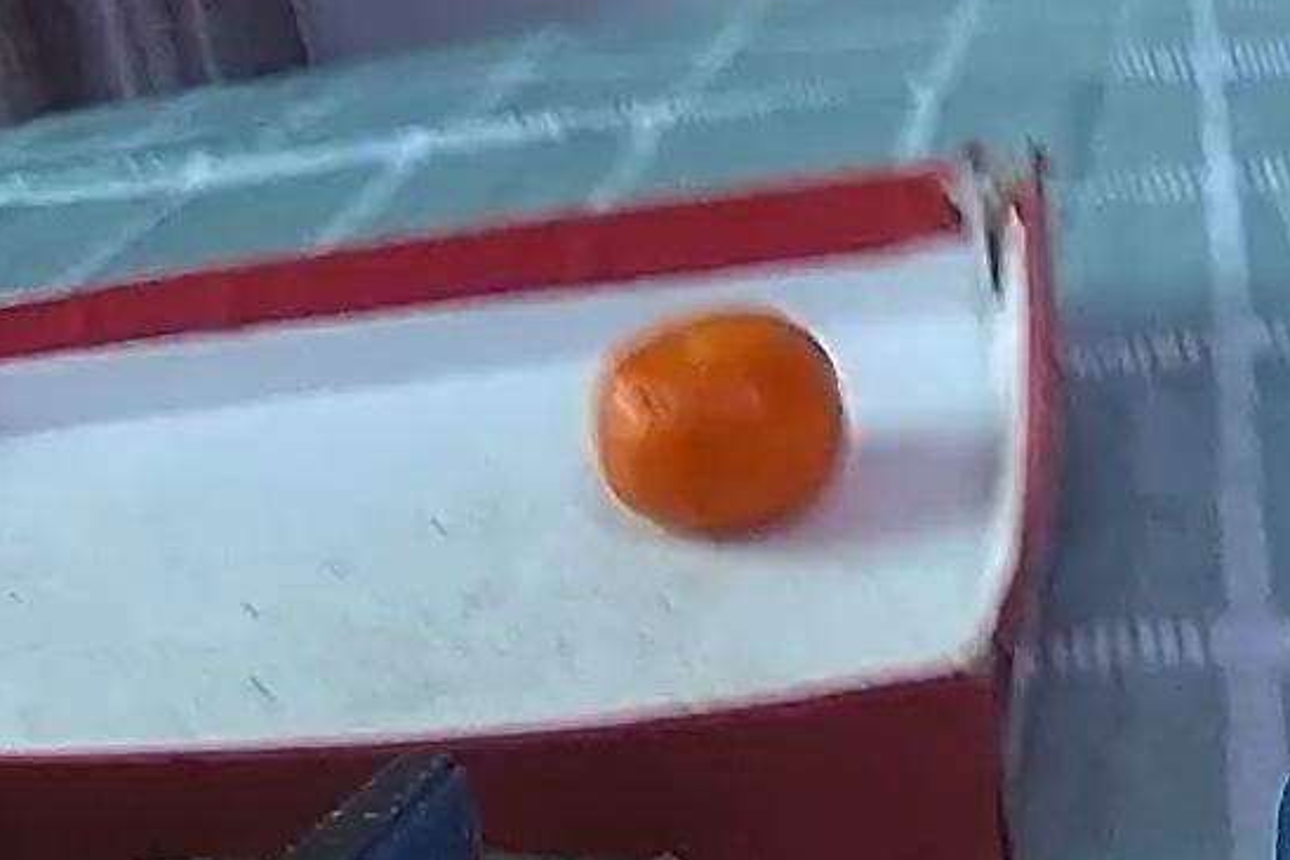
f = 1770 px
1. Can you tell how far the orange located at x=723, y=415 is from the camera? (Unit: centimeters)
I'd say 29.9 centimeters.
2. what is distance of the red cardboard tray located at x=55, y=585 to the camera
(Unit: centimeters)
It's about 33.2 centimeters away.
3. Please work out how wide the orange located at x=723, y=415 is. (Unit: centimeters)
I'd estimate 4.4 centimeters.
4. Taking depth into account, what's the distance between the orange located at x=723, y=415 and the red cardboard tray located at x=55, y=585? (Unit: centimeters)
15.1 centimeters or so.
